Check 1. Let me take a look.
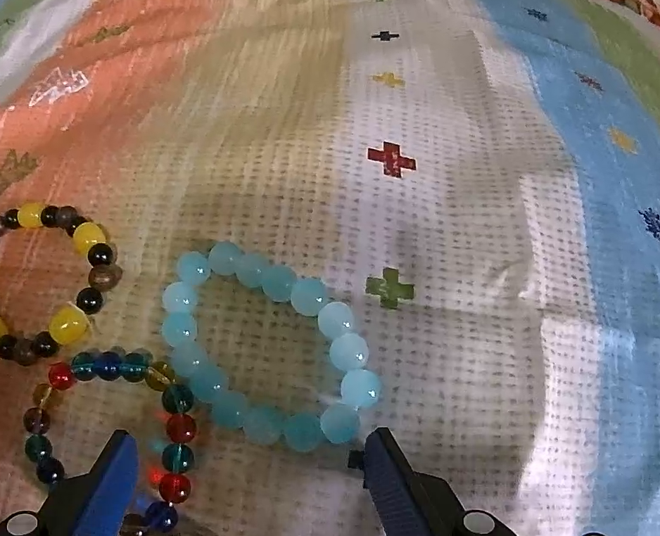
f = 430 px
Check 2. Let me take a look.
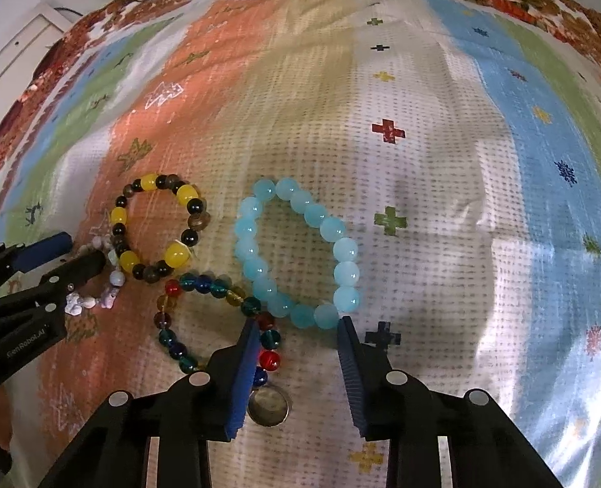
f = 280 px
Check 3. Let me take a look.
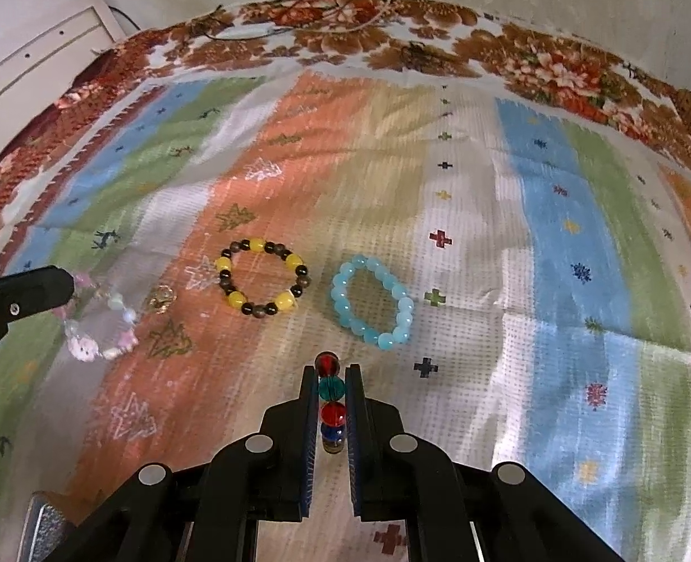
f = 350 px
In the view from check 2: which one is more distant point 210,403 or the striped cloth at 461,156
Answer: Of point 210,403 and the striped cloth at 461,156, the one with the larger depth is the striped cloth at 461,156.
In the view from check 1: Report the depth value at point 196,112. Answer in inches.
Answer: The camera sees point 196,112 at a depth of 7.5 inches.
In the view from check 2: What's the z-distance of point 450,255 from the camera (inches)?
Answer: Point 450,255 appears at a camera distance of 4.6 inches.
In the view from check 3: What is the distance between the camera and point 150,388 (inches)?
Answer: Along the camera's viewing axis, point 150,388 is 8.5 inches out.
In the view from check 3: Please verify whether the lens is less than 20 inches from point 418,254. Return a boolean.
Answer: True
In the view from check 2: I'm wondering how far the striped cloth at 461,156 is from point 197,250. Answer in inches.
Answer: The distance from point 197,250 to the striped cloth at 461,156 is 6.2 inches.
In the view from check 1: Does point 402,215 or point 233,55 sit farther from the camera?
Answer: From the camera's viewpoint, the farther of point 402,215 and point 233,55 is point 233,55.
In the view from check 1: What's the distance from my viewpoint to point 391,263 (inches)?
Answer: Looking through the camera, point 391,263 is about 5.9 inches away.
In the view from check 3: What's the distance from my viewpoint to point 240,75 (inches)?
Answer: Point 240,75 sits 20.9 inches from the camera.
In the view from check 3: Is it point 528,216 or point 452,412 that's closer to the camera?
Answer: Comparing point 528,216 and point 452,412, the smaller distance from the camera belongs to point 452,412.
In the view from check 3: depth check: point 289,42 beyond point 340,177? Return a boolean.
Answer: True
